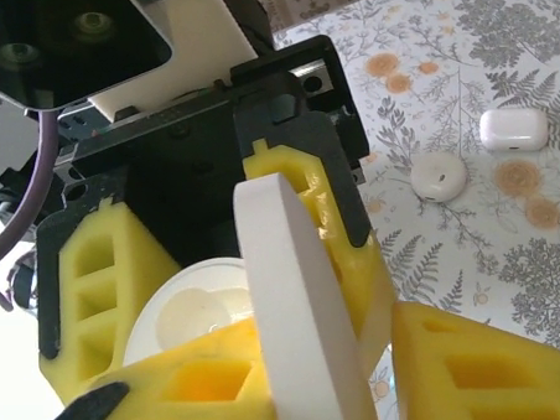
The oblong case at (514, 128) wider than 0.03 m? yes
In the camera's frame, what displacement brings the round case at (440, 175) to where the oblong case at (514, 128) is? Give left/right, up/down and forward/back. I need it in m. 0.070 m right; 0.042 m up; 0.012 m forward
